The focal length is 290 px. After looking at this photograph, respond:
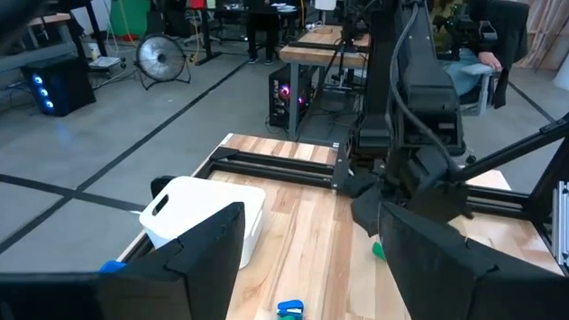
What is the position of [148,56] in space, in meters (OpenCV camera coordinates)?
(-1.611, -1.228, 3.462)

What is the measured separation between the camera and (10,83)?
3.092 m

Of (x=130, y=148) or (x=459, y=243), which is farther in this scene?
(x=130, y=148)

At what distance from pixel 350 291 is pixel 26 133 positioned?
3315mm

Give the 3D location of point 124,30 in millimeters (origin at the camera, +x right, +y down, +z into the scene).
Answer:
(-2593, -2112, 4748)

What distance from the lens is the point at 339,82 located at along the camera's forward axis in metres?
2.971

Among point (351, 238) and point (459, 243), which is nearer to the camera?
point (459, 243)

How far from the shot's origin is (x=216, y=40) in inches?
217.51

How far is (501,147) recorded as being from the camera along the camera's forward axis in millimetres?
2559

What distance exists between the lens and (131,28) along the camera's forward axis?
15.681 feet

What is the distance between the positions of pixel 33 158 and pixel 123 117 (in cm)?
84.5

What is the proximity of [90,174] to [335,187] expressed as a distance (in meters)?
2.137

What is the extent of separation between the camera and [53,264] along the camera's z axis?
1.485 m

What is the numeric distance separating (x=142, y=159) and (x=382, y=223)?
249.4 centimetres

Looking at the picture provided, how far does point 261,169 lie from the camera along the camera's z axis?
2.383 ft

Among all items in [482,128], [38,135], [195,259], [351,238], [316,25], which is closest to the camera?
[195,259]

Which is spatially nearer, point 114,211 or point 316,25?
point 114,211

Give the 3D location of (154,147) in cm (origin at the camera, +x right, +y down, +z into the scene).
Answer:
(-109.7, -10.7, 247.3)

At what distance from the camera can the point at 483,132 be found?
279.0 centimetres

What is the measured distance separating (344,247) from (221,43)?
18.667ft

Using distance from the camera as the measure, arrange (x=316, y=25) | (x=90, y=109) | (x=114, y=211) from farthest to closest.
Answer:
(x=90, y=109) → (x=316, y=25) → (x=114, y=211)

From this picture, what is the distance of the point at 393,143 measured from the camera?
0.377 meters

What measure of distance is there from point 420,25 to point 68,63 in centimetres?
354.4
